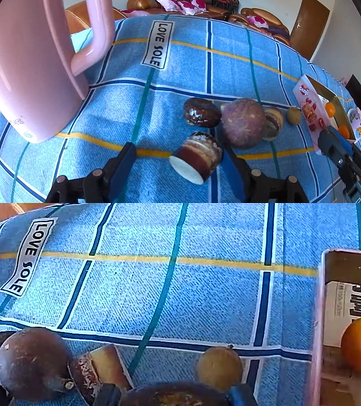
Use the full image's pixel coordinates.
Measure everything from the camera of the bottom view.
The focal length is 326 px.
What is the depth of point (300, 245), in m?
0.246
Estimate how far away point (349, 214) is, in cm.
23.9
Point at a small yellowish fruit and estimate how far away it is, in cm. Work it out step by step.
Location: (219, 367)
Edges: (199, 357), (242, 377)
Size in the image = √((242 − 199)² + (377 − 357)²) = 47 px
Physical size ≈ 2.7 cm
Depth = focal length × physical size / size in the image = 326 × 2.7 / 47 = 18.7 cm
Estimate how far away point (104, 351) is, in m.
0.184
